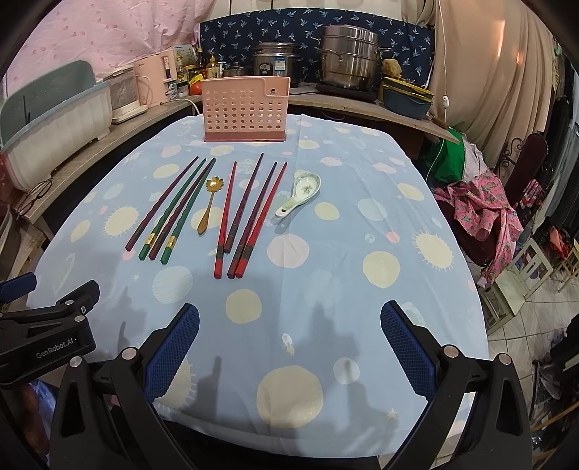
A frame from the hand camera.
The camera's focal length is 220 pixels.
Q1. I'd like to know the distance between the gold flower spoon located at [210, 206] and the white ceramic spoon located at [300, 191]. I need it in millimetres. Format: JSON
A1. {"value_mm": 130}

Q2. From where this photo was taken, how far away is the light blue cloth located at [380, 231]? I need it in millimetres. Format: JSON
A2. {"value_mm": 276}

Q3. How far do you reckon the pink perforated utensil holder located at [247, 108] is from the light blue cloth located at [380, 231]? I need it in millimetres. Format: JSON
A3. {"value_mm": 356}

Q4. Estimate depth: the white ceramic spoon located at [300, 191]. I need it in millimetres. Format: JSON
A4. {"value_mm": 319}

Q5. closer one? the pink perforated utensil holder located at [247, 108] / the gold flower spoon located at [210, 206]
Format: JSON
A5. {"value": "gold flower spoon"}

